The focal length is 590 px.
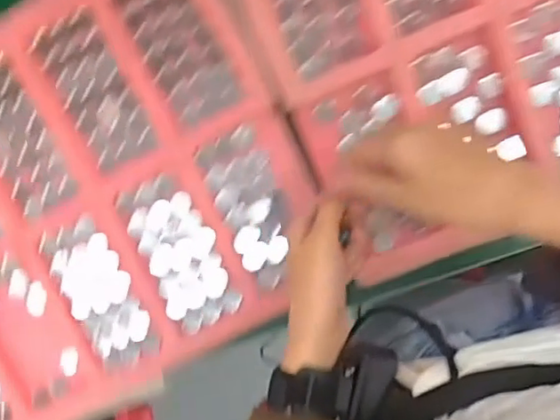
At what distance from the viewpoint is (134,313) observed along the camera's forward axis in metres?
0.517

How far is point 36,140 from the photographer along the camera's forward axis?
0.524 m

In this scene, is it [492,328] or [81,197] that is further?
[81,197]

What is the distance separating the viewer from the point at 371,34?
1.685 ft

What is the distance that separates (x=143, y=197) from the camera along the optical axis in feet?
1.700

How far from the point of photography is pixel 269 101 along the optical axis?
1.700 ft

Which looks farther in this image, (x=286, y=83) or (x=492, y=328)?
(x=286, y=83)

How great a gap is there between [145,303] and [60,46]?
23.3 cm

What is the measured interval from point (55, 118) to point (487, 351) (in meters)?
0.399

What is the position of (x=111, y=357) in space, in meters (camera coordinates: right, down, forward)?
(-0.155, 0.135, 0.513)

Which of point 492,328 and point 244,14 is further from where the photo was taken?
point 244,14

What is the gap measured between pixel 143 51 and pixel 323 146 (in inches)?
6.90

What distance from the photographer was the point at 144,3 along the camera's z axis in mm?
520

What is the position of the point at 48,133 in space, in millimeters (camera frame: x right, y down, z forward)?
(-209, -68, 523)

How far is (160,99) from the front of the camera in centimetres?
52.2

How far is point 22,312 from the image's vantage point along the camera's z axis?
1.706 ft

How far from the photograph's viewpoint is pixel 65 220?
0.521 metres

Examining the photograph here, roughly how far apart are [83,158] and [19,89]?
3.22 inches

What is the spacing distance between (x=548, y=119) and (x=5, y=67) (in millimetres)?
459

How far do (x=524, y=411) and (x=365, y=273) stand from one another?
207mm

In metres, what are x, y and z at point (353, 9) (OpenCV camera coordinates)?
(0.057, -0.162, 0.521)
